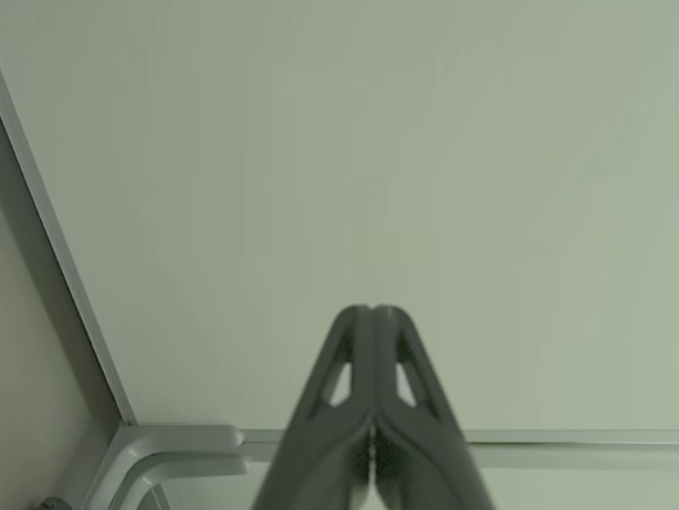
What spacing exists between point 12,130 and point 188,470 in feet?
1.822

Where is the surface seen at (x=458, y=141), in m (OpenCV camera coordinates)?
(0.127, -0.120, 0.665)

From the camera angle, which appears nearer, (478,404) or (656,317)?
(656,317)

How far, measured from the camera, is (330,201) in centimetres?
71.6

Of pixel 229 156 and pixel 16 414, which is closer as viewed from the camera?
pixel 229 156

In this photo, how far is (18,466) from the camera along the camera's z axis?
788 millimetres

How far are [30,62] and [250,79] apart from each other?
0.234 m

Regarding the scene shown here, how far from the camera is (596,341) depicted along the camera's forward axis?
2.563 feet

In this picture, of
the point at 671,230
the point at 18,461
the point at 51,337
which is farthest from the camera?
the point at 51,337

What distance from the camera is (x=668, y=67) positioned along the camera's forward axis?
59.9 centimetres

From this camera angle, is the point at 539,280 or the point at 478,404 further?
the point at 478,404

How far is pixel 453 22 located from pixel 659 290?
0.400 meters

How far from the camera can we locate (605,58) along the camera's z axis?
1.978 ft

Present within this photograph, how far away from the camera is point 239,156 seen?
27.47 inches

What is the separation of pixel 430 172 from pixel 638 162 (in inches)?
8.54

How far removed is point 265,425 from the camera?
0.914m

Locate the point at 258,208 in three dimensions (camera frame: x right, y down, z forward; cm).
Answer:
(-9.3, -5.4, 73.0)

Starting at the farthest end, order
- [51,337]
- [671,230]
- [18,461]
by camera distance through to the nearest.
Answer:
[51,337] → [18,461] → [671,230]

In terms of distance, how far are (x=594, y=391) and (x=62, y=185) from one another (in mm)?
725

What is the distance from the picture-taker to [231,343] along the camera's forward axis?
2.757 feet

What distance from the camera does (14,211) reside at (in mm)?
809

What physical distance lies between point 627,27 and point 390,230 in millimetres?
313

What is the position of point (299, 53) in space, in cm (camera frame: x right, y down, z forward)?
(-3.9, -20.1, 63.4)
